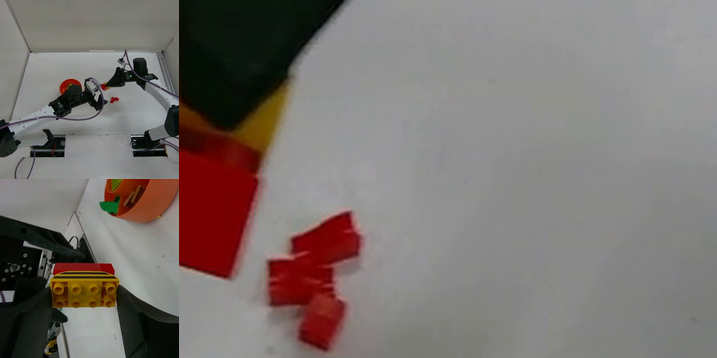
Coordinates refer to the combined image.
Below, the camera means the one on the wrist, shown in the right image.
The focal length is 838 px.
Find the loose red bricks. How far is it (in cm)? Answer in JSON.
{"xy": [312, 282], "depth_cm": 38.7}
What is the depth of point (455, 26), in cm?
47.7
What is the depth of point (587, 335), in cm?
40.6
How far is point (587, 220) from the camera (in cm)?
43.4
